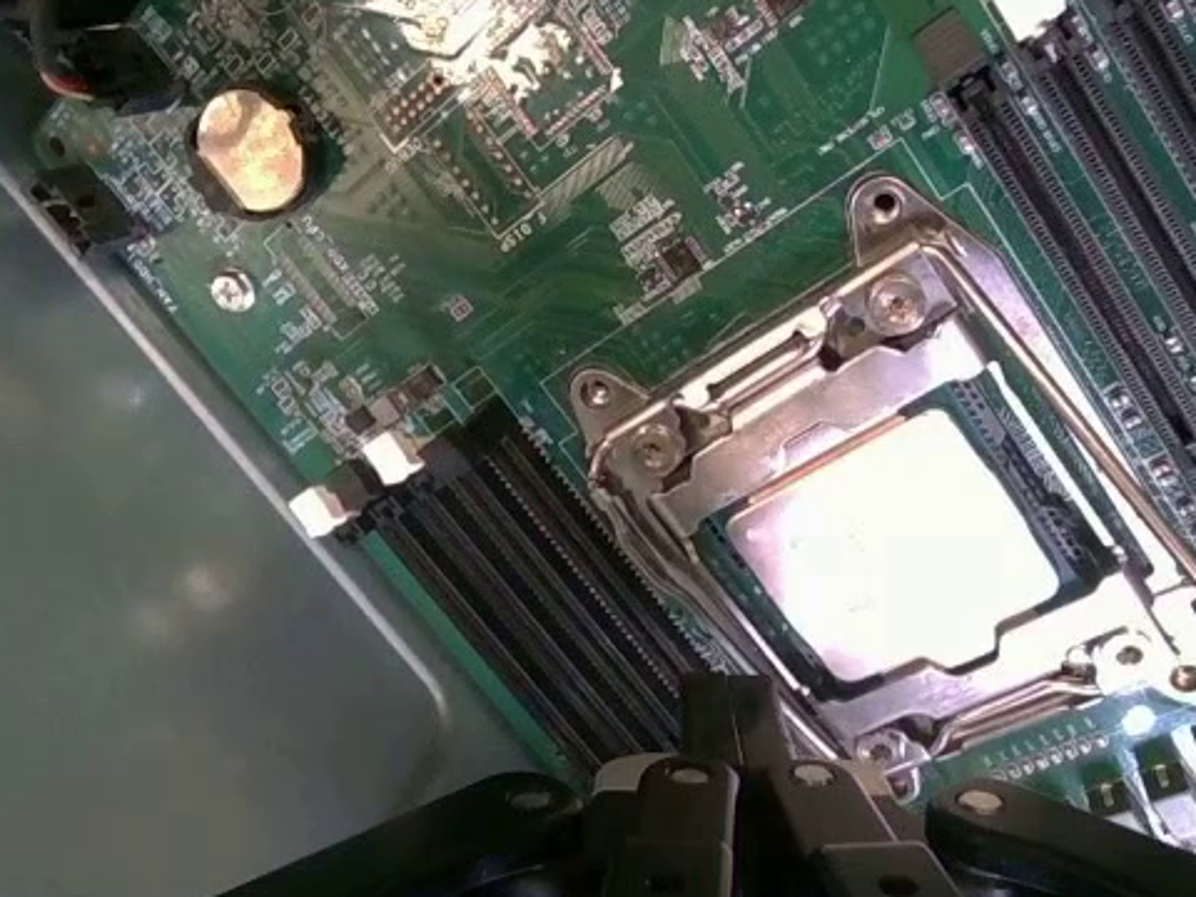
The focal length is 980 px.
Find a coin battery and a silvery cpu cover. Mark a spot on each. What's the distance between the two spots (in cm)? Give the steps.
Coin battery: at (252, 145), depth ≈ 16.0 cm
Silvery cpu cover: at (833, 379), depth ≈ 14.9 cm
Offset across the image ≈ 10.0 cm
Depth offset = 16.0 - 14.9 = 1.1 cm
Distance = sqrt(offset across the image^2 + depth offset^2) = sqrt(10.0^2 + 1.1^2) = 10.1 cm
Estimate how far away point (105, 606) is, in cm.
15.0
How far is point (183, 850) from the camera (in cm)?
14.1
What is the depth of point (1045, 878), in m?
0.092
